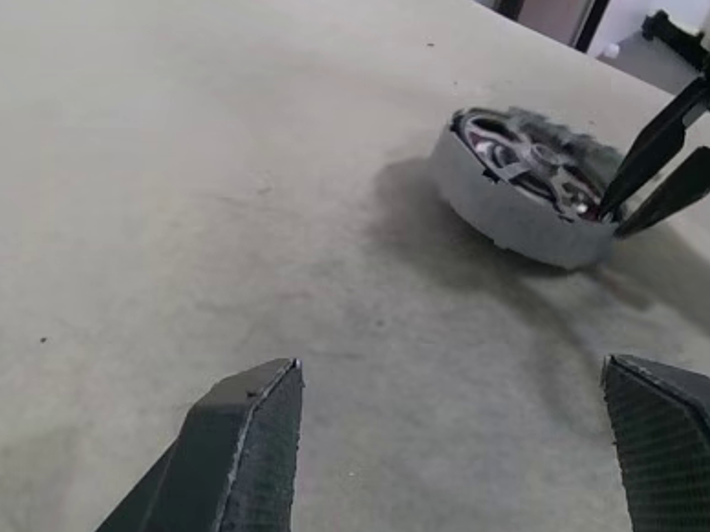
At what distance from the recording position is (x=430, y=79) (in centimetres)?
44.6

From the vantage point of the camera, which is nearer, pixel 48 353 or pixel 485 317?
pixel 48 353

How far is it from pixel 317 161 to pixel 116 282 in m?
0.127

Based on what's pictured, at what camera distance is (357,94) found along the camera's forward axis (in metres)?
0.403

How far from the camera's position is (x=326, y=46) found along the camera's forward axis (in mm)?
446

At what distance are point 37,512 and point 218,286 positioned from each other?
0.317 ft

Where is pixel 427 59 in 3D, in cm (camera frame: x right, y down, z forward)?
(4.6, -13.1, 47.2)

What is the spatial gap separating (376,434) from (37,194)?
0.152m

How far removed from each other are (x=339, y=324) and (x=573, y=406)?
84mm

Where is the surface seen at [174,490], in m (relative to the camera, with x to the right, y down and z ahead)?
(-0.017, 0.022, 0.068)

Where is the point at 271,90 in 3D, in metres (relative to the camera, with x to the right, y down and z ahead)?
(-0.042, -0.089, 0.380)

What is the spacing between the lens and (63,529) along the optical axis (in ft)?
0.549

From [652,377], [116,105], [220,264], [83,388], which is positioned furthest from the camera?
[116,105]

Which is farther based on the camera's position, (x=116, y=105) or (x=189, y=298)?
(x=116, y=105)

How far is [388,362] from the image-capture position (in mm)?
235

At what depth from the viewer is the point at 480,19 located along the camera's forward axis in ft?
1.868

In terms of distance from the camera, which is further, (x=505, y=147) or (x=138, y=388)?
(x=505, y=147)

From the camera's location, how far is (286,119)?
14.16 inches

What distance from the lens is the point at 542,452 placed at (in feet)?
0.713

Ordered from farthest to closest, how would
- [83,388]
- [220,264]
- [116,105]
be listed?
1. [116,105]
2. [220,264]
3. [83,388]

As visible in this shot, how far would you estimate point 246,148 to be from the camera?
12.92 inches

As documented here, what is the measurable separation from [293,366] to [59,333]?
0.130 metres
